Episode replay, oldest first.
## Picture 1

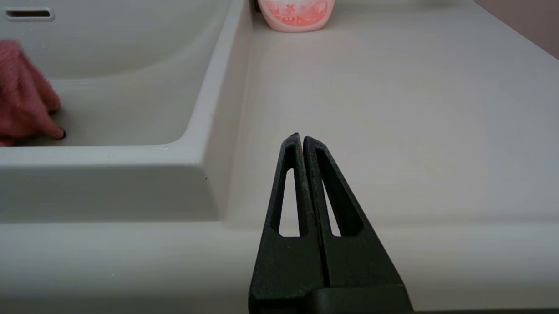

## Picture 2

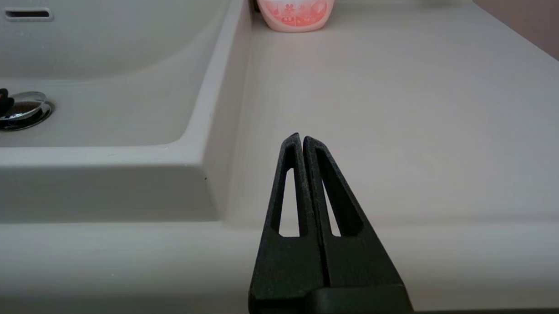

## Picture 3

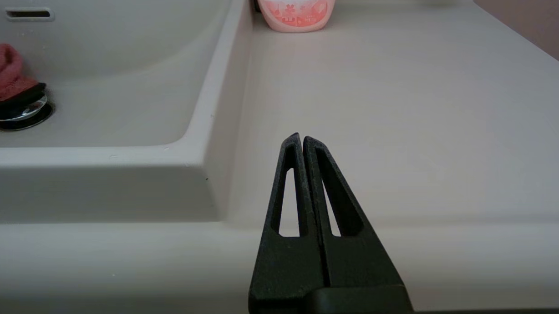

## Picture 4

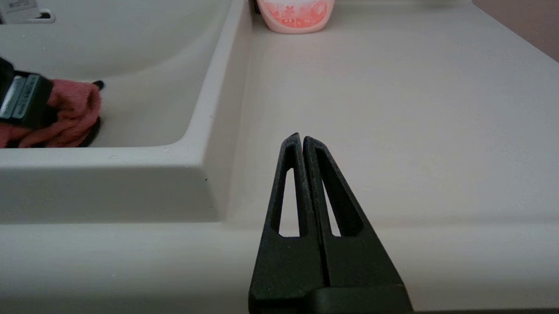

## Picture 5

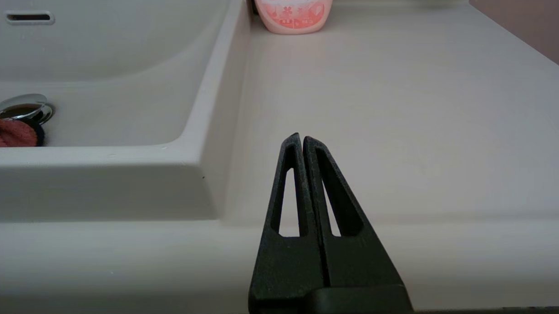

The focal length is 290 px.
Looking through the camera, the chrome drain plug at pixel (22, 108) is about 0.390 metres away.
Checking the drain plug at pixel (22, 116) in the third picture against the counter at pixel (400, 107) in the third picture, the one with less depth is the counter.
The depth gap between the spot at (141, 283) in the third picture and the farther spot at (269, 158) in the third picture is 0.072 metres.
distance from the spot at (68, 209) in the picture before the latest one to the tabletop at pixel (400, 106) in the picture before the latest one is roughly 0.285 metres
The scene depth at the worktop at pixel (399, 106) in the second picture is 0.285 metres.
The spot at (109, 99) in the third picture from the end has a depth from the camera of 0.394 metres.
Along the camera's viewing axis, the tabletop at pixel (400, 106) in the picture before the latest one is 0.287 metres out.
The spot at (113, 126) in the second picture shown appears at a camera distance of 0.348 metres.
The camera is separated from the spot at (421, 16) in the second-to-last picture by 0.431 metres.
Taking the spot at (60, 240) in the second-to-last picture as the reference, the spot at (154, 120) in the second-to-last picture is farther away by 0.156 metres.
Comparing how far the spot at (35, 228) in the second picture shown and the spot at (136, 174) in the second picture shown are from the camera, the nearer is the spot at (136, 174) in the second picture shown.
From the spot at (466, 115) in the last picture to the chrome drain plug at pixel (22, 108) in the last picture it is 0.532 metres.
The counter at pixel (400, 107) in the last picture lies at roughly 0.289 metres from the camera.
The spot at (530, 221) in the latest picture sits 0.195 metres from the camera.
